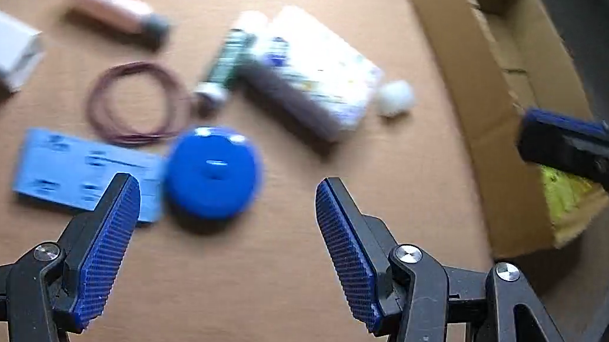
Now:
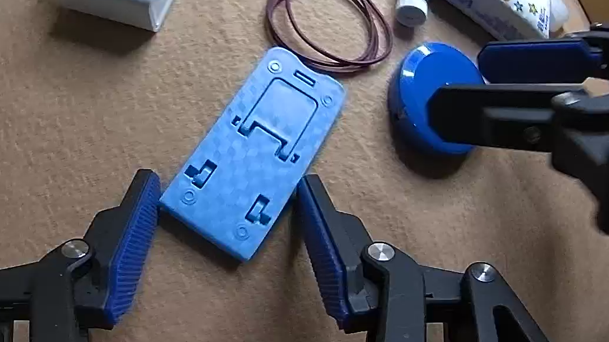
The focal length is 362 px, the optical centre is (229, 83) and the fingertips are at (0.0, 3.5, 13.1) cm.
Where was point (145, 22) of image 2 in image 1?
[7, 86]
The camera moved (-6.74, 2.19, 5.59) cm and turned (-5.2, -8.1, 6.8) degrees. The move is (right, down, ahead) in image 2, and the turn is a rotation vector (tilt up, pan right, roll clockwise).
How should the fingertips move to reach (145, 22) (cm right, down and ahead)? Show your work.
Same point in image 1: (7, 86)
Lens distortion: too large to triangulate
Depth ≈ 14.1 cm
Right of the camera = (x - centre x) * depth / focal length = (145 - 229) * 14.1 / 362 = -3.3 cm
Down from the camera = (y - centre y) * depth / focal length = (22 - 83) * 14.1 / 362 = -2.4 cm
From the fingertips = (right, down, depth) - fingertips = (-3.3, -2.4, 14.1) - (0.0, 3.5, 13.1) = (-3.3, -5.9, 1.0) cm
Between the fingers? no
